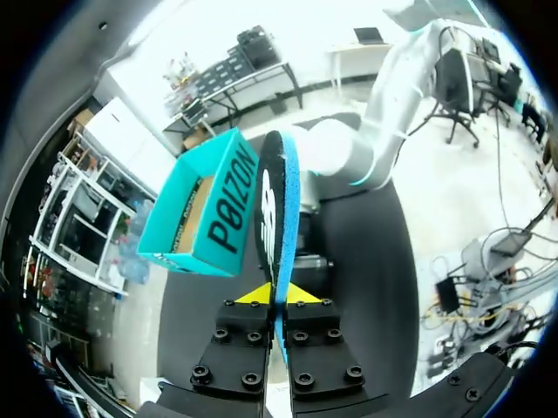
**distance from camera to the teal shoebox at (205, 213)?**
About 0.358 m.

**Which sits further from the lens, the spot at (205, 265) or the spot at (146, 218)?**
The spot at (146, 218).

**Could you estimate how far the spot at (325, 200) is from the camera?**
About 0.444 m.

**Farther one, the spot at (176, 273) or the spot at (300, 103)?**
The spot at (300, 103).

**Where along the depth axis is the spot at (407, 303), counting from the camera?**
About 0.253 m.

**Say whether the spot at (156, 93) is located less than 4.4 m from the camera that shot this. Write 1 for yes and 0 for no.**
1

